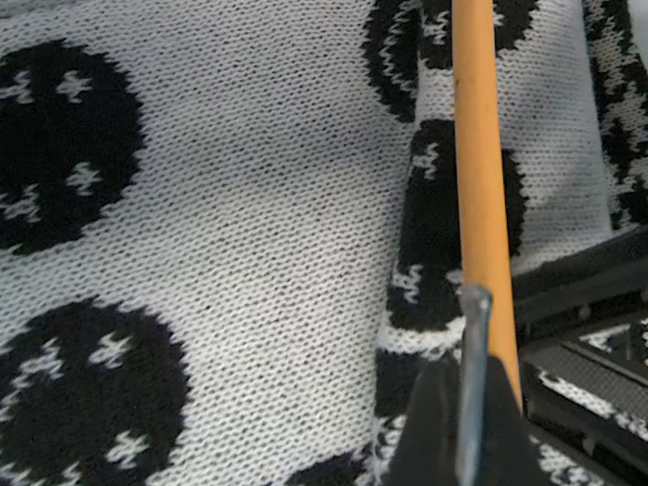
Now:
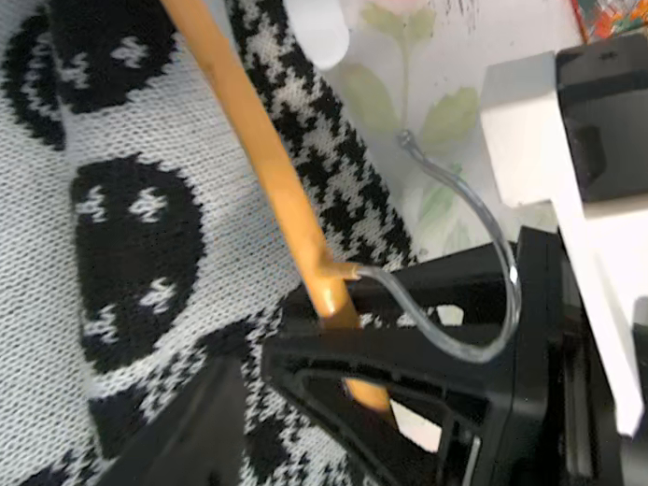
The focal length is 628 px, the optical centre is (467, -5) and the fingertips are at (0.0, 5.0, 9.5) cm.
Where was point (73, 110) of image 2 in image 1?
[427, 65]
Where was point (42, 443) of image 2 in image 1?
[347, 424]
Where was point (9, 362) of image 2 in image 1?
[332, 327]
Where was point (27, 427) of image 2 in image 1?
[337, 401]
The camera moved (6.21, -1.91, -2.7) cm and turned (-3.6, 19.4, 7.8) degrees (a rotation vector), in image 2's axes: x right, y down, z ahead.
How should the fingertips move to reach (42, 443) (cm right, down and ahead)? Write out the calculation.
Match in image 1: (347, 424)
Lens distortion: small
With the camera's turn undone = (347, 424) rotated by (3.6, -19.4, -7.8) degrees = (179, 441)
Disparity in x = 179 − 42 = 137 px
Pixels from centre = 179 − 467 = -288 px
Depth = (focal length × move right − pixels from centre × move ahead) ÷ disparity = (628 × 6.21 − (-288) × (-2.7)) ÷ 137 = (3899.88 − 777.6) ÷ 137 = 3122.28 ÷ 137 = 22.8 cm
Right of the camera ≈ -15.5 cm
Down from the camera ≈ 15.2 cm
From the fingertips = (right, down, depth) − fingertips = (-15.5, 15.2, 22.8) − (0.0, 5.0, 9.5) = (-15.5, 10.2, 13.3) cm
Would the fingertips close on that exact spot? no
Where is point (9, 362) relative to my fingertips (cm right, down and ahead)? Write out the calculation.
Match in image 1: (332, 327)
Lens distortion: small
With the camera's turn undone = (332, 327) rotated by (3.6, -19.4, -7.8) degrees = (144, 348)
Disparity in x = 144 − 9 = 135 px
Pixels from centre = 144 − 467 = -323 px
Depth = (focal length × move right − pixels from centre × move ahead) ÷ disparity = (628 × 6.21 − (-323) × (-2.7)) ÷ 135 = (3899.88 − 872.1) ÷ 135 = 3027.78 ÷ 135 = 22.4 cm
Right of the camera ≈ -16.4 cm
Down from the camera ≈ 12.2 cm
From the fingertips = (right, down, depth) − fingertips = (-16.4, 12.2, 22.4) − (0.0, 5.0, 9.5) = (-16.4, 7.2, 12.9) cm
Would the fingertips close on that exact spot? no
